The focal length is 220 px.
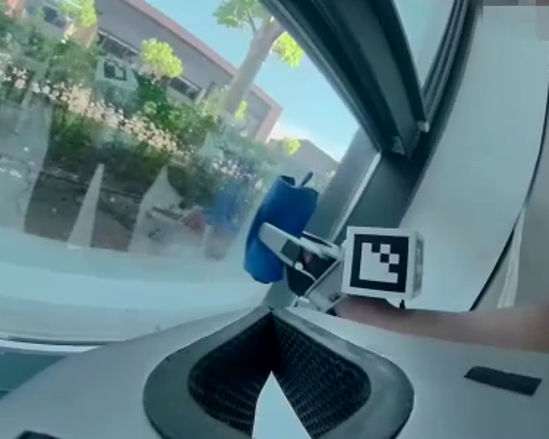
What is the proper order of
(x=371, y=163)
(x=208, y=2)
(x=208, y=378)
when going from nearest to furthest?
(x=208, y=378) → (x=208, y=2) → (x=371, y=163)

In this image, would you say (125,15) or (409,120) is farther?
(409,120)

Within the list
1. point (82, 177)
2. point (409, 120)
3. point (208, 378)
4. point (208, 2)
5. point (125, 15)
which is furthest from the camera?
point (409, 120)

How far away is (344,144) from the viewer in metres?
0.49

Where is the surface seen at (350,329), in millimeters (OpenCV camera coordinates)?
(32, 47, 88)

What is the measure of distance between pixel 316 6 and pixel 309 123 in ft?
0.70

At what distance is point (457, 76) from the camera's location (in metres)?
0.46

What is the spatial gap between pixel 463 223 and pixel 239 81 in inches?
23.02

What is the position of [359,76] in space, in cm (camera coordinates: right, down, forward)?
(14.5, -23.7, 31.6)

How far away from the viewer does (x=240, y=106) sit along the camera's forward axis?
12.01 inches

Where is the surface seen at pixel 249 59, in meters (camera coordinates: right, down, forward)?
(-0.034, -0.226, 0.265)

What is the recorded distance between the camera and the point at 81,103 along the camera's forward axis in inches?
7.10

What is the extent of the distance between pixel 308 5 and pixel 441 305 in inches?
25.76

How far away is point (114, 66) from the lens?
182 mm

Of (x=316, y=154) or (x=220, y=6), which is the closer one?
(x=220, y=6)

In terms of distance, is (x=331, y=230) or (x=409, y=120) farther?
(x=331, y=230)

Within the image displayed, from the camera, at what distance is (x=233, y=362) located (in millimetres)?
80

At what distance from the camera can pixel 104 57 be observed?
16.9 cm

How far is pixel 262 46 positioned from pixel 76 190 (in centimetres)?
32.6

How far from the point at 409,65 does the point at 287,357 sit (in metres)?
0.45

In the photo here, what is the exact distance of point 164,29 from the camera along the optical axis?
7.35 inches

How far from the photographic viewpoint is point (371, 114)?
414 millimetres

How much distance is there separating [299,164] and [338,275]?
29.6cm
